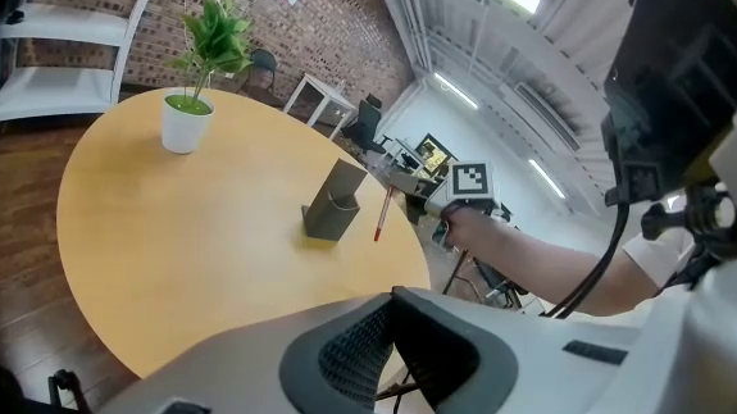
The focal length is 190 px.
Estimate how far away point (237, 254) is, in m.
0.241
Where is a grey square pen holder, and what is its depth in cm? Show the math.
Location: (332, 204)
Edges: (318, 191), (355, 216)
Size in pixels = √((355 − 318)² + (216 − 191)²) = 45 px
True size ≈ 9.1 cm
Distance = focal length × true size ÷ size in pixels = 190 × 9.1 ÷ 45 = 38.4 cm
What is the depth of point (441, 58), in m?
3.537
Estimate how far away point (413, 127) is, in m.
4.703
